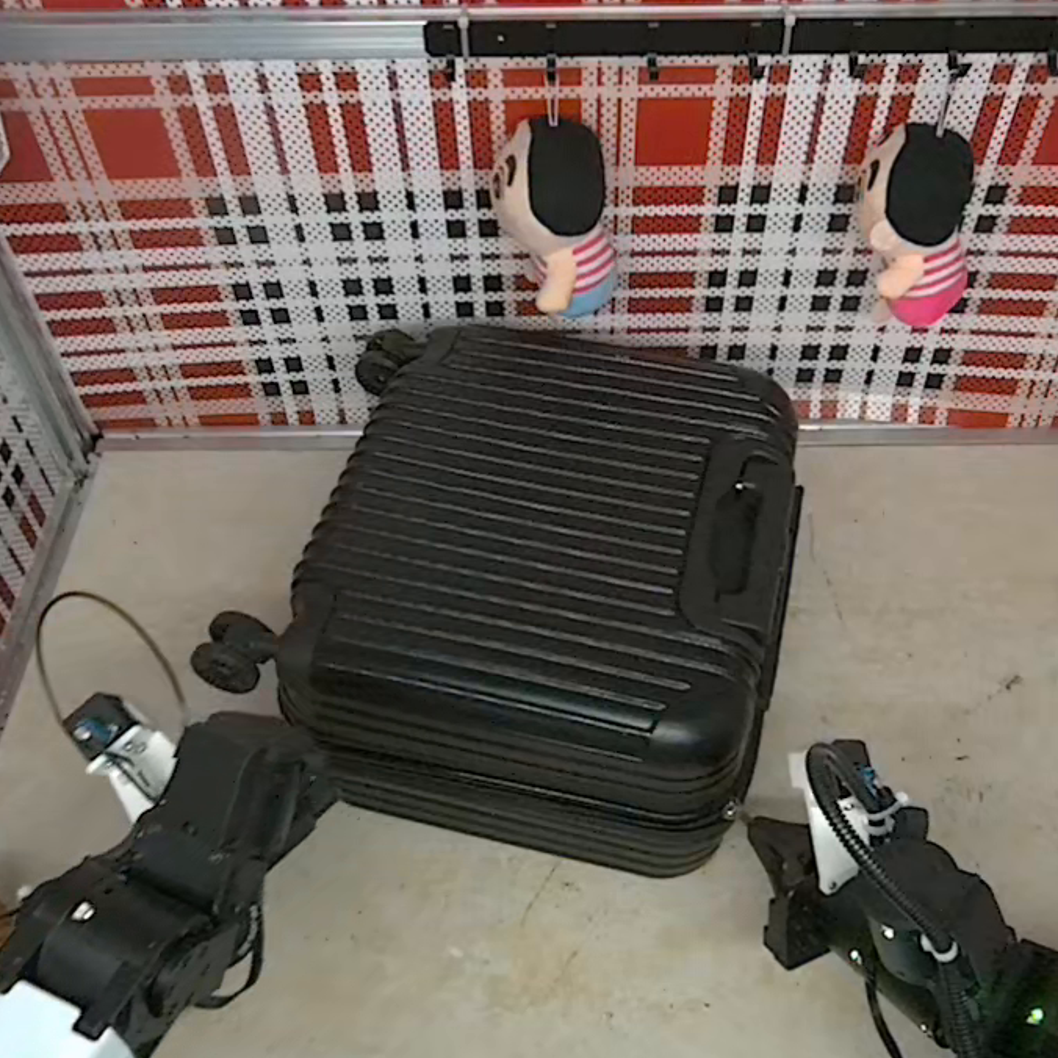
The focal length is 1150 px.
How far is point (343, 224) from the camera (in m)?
1.091
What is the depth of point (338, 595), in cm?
83.4
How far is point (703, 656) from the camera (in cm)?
81.9
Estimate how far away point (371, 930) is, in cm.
89.9
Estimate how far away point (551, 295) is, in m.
0.996
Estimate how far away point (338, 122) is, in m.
1.003
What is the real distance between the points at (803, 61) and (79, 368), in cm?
78.5
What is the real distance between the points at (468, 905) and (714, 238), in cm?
65.7
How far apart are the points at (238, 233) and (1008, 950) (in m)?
0.895
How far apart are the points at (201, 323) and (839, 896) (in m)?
0.840
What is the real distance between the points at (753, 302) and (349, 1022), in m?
0.773
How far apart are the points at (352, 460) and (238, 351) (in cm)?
34.9
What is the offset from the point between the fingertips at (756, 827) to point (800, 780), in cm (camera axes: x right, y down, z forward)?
1.7, -5.0, -7.6
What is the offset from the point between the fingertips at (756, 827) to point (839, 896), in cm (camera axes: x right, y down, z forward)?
3.6, 1.8, -10.5
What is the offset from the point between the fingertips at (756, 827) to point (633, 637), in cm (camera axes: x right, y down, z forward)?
-9.0, -13.8, -0.9
